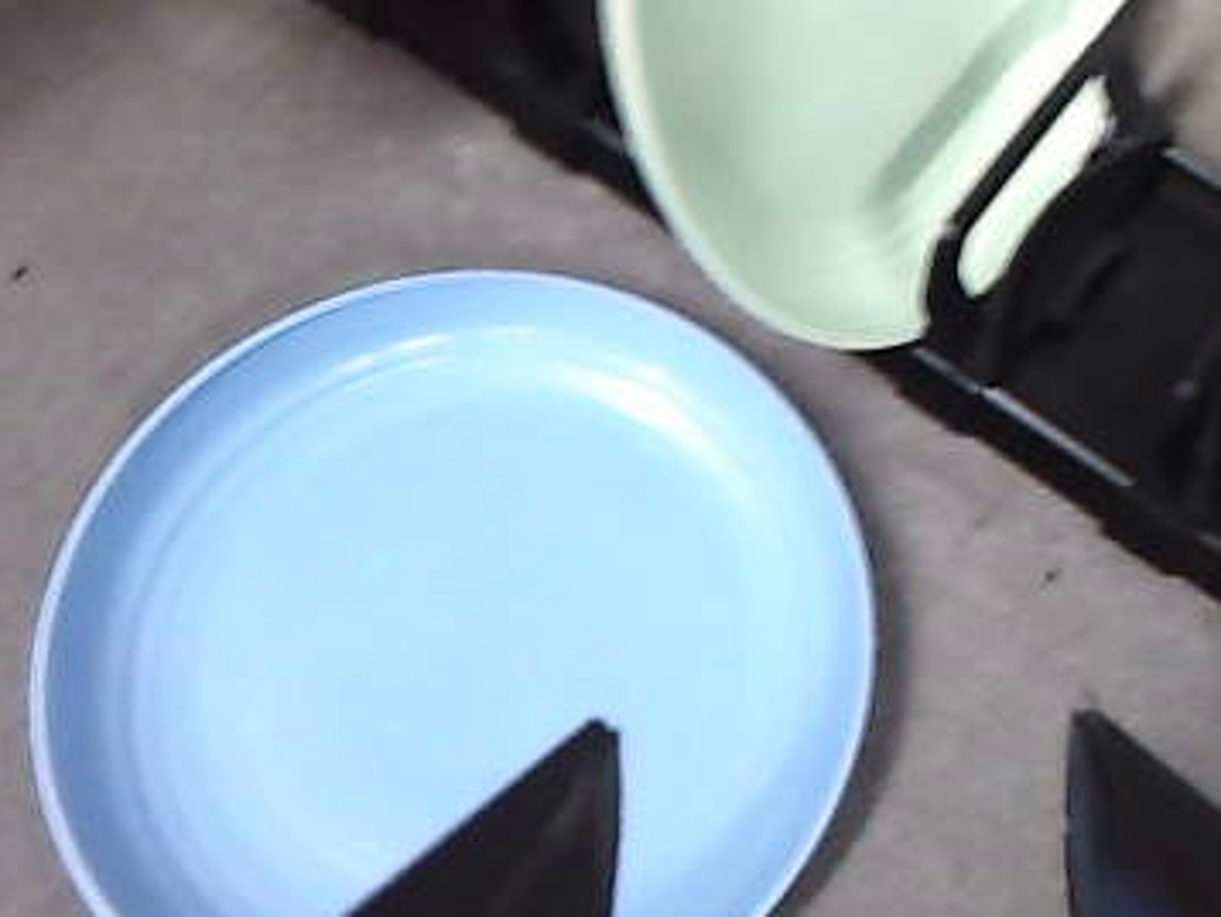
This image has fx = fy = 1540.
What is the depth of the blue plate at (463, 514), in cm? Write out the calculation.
Real size ~ 20.2 cm
Edge pixels: (43, 618), (869, 673)
Apparent size = sqrt((869 - 43)**2 + (673 - 618)**2) = 828 px
Distance from the camera = focal length * real size / apparent size = 1540 * 20.2 / 828 = 37.6 cm
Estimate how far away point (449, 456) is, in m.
0.419
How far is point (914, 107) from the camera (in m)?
0.442
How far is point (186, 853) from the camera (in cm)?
37.1
